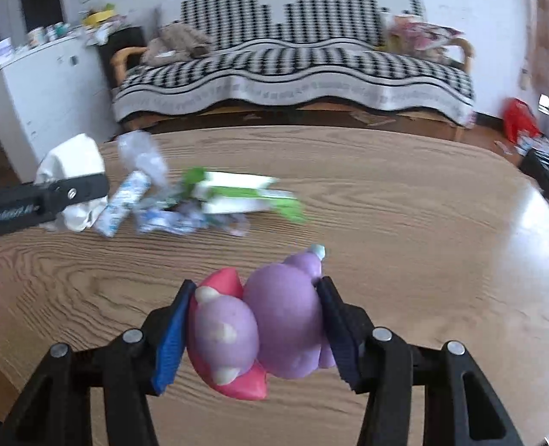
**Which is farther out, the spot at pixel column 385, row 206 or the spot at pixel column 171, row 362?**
The spot at pixel column 385, row 206

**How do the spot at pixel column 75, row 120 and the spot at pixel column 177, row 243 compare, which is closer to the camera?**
The spot at pixel column 177, row 243

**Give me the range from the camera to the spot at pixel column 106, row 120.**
55.0in

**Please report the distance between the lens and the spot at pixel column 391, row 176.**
13.5in

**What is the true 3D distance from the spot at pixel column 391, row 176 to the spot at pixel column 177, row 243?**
11.6in

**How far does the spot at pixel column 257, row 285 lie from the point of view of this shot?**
4.2in

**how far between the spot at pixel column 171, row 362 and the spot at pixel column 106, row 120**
73.2in

